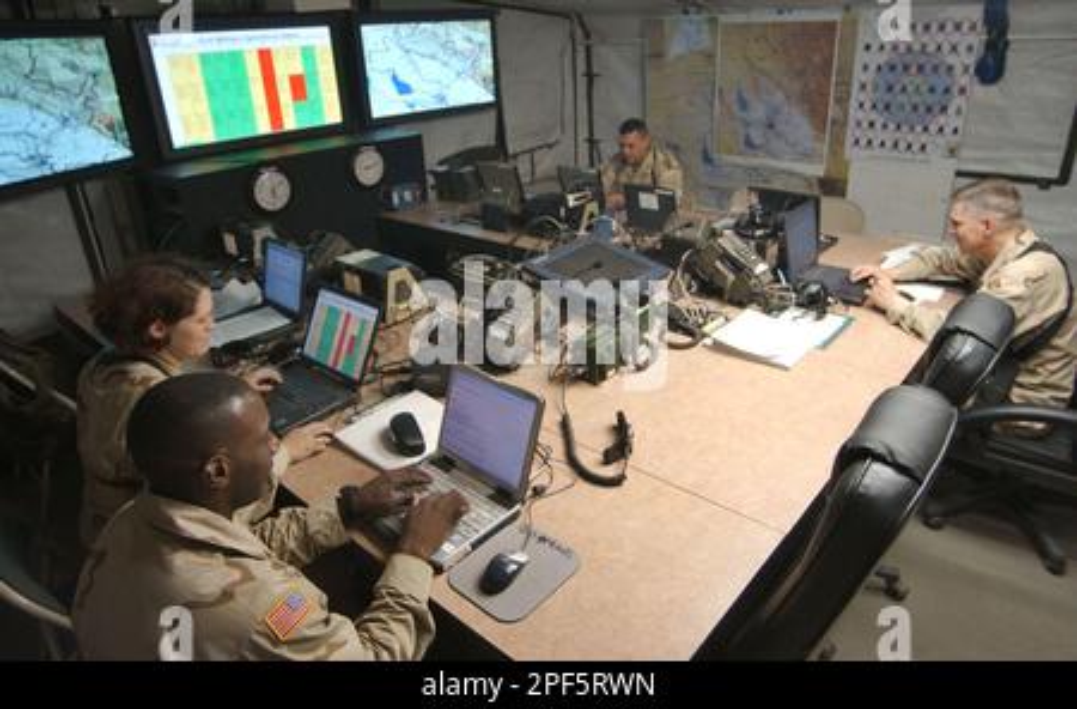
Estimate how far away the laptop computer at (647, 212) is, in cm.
322.3
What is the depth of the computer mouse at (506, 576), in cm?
131.3
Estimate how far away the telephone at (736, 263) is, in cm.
253.1
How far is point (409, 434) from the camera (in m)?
1.730
